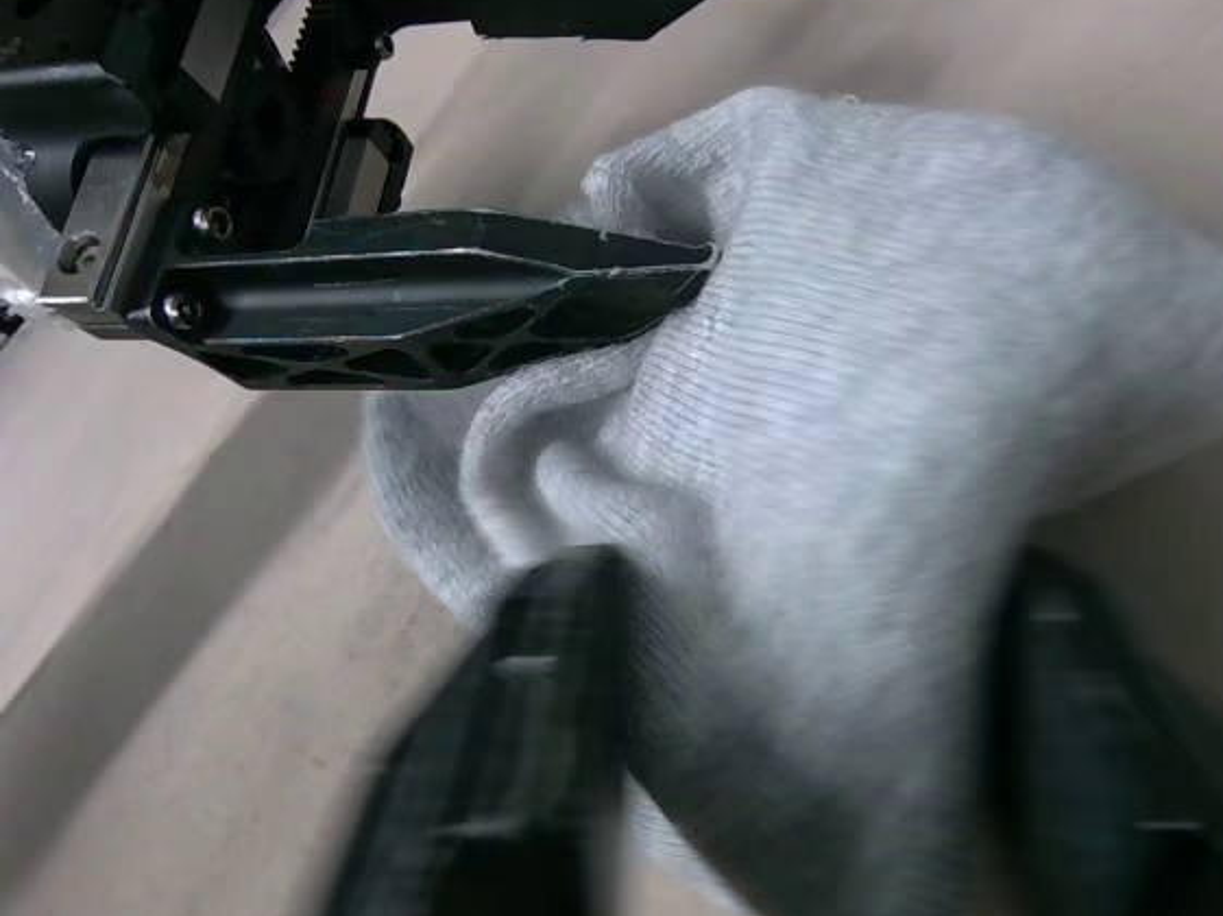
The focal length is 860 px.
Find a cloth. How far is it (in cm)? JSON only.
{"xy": [951, 332], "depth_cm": 7.5}
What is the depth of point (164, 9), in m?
0.110
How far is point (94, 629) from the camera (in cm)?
24.7
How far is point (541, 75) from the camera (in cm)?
23.7
